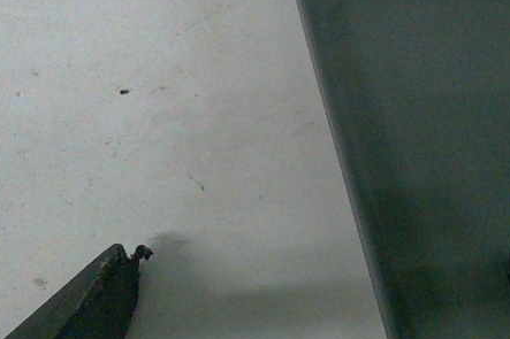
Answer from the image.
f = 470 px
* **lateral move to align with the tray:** Right: 0.05m
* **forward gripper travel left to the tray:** 0.07m
